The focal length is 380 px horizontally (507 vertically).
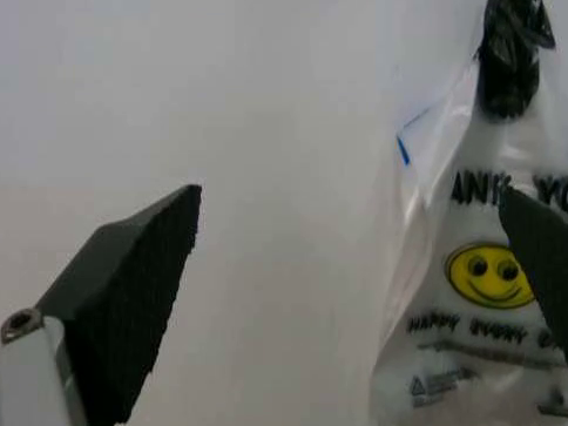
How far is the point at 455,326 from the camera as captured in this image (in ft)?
1.588

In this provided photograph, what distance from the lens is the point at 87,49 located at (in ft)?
1.533

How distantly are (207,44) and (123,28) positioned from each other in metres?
0.098

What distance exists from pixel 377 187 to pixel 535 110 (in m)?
0.199

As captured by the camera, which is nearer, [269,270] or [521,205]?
[521,205]

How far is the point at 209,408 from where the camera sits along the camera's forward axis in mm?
544

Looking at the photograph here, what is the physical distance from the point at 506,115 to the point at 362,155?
0.580 feet

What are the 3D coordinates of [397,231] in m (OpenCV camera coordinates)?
(0.148, 0.018, 0.481)

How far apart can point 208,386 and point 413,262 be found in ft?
1.012

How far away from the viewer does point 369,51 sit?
445mm

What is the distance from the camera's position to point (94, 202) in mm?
501

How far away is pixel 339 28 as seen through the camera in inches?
17.45

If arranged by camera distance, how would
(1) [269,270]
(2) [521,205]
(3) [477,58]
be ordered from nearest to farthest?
(2) [521,205]
(3) [477,58]
(1) [269,270]

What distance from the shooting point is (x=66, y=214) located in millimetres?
506

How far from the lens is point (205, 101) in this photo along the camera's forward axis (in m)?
0.469

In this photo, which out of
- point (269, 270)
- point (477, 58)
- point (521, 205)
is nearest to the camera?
point (521, 205)

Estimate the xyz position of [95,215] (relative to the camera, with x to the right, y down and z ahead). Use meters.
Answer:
(-0.236, 0.002, 0.504)

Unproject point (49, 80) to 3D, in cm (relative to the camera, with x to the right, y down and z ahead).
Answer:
(-27.9, -12.0, 47.7)

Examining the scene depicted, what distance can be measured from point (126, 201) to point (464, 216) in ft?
1.405

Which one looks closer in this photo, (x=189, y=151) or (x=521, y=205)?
(x=521, y=205)

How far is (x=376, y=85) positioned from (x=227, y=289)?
0.273 metres

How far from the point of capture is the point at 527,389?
1.524 feet

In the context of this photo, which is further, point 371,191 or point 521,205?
point 371,191
